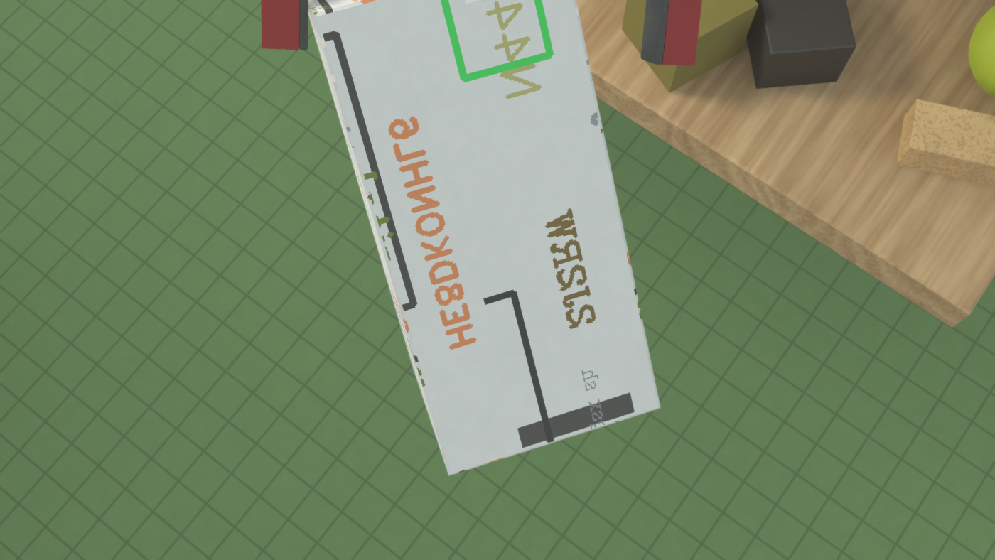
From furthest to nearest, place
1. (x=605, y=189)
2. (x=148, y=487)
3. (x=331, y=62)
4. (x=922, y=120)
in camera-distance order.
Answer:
(x=148, y=487)
(x=922, y=120)
(x=605, y=189)
(x=331, y=62)

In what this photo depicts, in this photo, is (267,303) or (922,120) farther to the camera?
(267,303)

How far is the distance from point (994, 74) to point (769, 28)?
0.434 ft

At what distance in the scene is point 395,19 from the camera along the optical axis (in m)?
0.250

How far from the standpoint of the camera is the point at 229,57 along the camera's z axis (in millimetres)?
1562

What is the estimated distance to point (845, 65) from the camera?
63.7cm

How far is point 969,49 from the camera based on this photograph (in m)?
0.641

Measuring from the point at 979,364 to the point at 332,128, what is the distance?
0.936 metres

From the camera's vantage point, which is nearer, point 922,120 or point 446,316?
point 446,316

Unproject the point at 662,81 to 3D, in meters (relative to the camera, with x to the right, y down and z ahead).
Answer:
(0.102, -0.123, 0.658)

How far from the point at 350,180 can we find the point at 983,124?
100.3cm

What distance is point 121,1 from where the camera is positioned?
1596mm

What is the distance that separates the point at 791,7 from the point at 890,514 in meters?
0.898

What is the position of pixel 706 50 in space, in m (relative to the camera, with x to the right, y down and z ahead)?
(0.124, -0.136, 0.632)

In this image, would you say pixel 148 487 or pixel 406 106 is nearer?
pixel 406 106

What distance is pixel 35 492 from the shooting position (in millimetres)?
1360

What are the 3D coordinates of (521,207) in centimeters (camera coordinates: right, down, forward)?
(0.6, -1.8, 27.0)

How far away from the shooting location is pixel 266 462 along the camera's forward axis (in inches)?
53.82

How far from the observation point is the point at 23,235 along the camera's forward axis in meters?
1.475

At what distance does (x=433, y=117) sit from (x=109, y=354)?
1270 millimetres

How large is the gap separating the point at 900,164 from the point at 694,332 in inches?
31.06

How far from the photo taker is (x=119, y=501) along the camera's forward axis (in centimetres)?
135.4

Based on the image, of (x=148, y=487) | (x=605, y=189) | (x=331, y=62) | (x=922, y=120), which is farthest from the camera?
(x=148, y=487)
